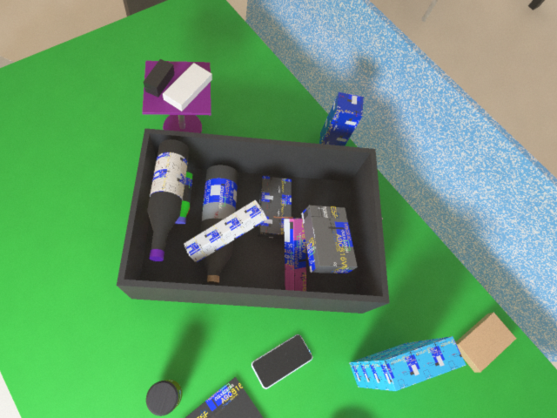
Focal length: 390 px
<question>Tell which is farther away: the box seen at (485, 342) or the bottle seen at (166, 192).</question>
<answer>the box</answer>
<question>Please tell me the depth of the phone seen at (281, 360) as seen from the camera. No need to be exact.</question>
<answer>around 955 millimetres</answer>
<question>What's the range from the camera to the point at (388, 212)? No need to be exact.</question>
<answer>around 1171 millimetres</answer>
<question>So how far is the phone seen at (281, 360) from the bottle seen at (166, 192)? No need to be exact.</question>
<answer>around 493 millimetres</answer>
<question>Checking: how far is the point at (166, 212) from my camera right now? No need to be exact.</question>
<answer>around 859 millimetres</answer>
